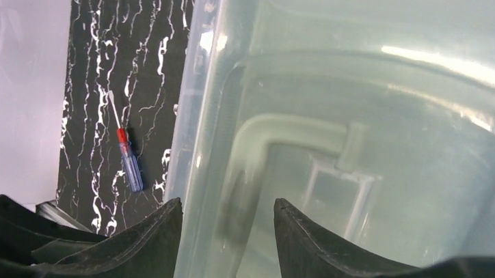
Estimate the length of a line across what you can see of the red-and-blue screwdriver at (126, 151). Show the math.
Physical span: about 16.9 cm
Edge pixels: (109, 91), (138, 191)
Span in the image = sqrt((138 - 109)^2 + (191 - 91)^2) = 104 px
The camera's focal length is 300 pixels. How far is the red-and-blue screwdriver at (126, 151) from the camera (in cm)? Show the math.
Depth = focal length * physical span / span in the image = 300 * 16.9 / 104 = 48.8 cm
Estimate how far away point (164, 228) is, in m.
0.111
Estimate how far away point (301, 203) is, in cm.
20.3
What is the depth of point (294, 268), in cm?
10.5
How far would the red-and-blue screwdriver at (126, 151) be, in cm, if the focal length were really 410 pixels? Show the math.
Depth = focal length * physical span / span in the image = 410 * 16.9 / 104 = 66.6 cm
